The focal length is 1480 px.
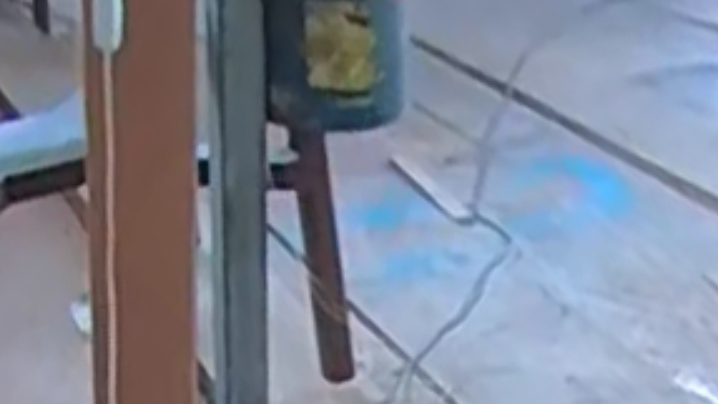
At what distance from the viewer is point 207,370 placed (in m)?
1.621

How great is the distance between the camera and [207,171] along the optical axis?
5.143 ft

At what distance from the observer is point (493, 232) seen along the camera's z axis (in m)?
2.582

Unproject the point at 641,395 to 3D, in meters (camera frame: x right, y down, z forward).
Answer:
(0.382, 0.262, 1.987)

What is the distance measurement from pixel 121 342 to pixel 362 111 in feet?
1.121

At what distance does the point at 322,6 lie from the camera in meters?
1.468

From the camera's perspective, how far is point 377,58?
1.494 m

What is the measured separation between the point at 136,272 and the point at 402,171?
53.22 inches

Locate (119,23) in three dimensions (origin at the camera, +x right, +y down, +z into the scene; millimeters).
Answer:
(-221, -164, 1380)

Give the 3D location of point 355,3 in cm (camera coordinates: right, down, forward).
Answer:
(-0.3, -19.3, 145.2)

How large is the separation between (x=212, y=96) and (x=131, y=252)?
17.9cm

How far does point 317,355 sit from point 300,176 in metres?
0.260

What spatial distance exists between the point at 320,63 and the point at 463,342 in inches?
29.56

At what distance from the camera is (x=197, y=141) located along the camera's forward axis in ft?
5.058

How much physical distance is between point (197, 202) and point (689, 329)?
96.6 centimetres

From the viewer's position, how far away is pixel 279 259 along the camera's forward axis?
1.792 m

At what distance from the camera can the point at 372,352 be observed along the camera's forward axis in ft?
6.837

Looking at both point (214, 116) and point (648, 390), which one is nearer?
point (214, 116)

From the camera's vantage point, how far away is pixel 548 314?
2255mm
